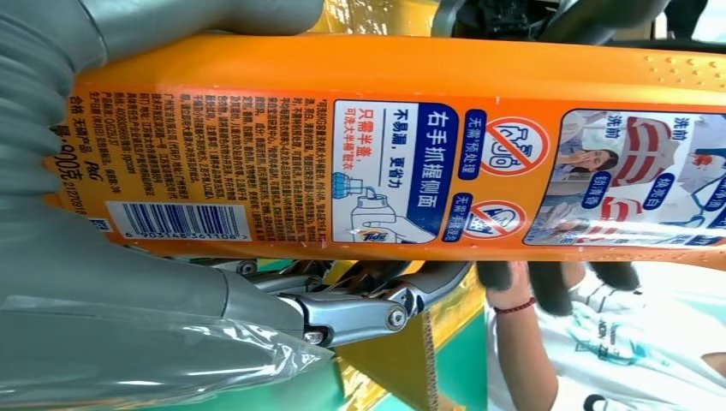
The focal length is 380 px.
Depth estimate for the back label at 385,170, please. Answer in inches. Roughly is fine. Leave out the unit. 4
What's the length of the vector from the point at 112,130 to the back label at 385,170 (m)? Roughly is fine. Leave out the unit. 0.07
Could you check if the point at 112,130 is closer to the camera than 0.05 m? No.
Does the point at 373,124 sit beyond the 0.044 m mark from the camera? Yes.
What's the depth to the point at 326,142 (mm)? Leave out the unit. 99
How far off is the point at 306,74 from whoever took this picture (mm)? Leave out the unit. 93
